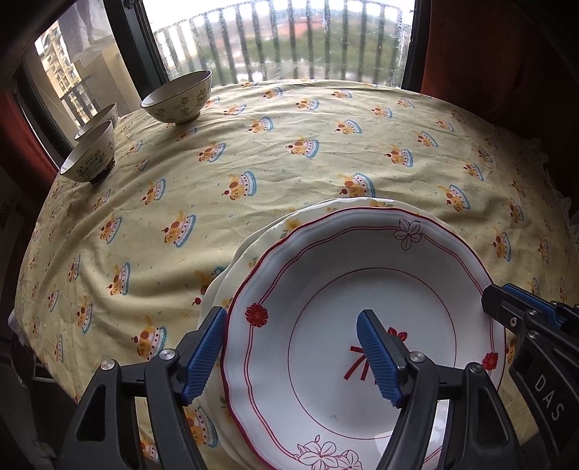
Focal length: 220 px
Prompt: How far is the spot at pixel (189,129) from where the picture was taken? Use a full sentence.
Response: The picture puts the spot at pixel (189,129) at a depth of 29.1 cm.

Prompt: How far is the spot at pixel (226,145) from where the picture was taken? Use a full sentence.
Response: The picture puts the spot at pixel (226,145) at a depth of 25.7 cm.

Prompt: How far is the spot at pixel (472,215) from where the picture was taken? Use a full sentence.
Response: The picture puts the spot at pixel (472,215) at a depth of 18.5 cm.

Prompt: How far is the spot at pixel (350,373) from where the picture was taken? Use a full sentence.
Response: The picture puts the spot at pixel (350,373) at a depth of 11.6 cm.

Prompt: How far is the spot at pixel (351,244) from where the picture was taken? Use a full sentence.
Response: The picture puts the spot at pixel (351,244) at a depth of 13.6 cm.

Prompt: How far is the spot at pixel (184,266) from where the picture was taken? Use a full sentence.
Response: The picture puts the spot at pixel (184,266) at a depth of 18.3 cm.

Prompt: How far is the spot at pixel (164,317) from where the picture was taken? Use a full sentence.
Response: Measured from the camera, the spot at pixel (164,317) is 16.6 cm away.

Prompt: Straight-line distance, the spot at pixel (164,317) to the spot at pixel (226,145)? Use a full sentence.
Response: The estimated distance from the spot at pixel (226,145) to the spot at pixel (164,317) is 21.9 cm.

